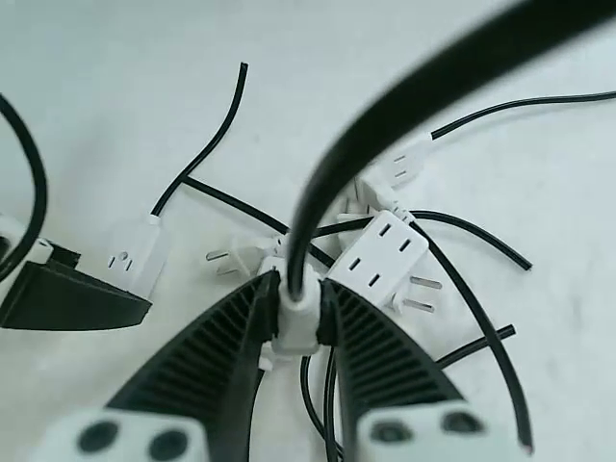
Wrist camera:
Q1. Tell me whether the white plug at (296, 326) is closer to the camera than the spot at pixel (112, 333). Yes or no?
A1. Yes.

